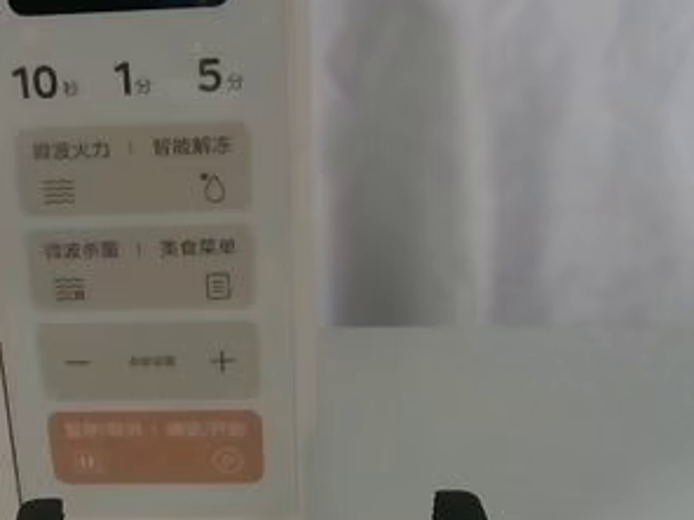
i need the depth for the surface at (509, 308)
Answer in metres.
Around 0.627 metres.
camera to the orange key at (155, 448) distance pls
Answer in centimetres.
I'd say 25.2 centimetres.
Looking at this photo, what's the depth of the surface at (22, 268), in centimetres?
Somewhere near 23.1 centimetres.
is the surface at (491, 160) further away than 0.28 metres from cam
Yes.
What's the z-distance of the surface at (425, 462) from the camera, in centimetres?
Depth: 40.7 centimetres.
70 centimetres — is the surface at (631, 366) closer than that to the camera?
Yes.
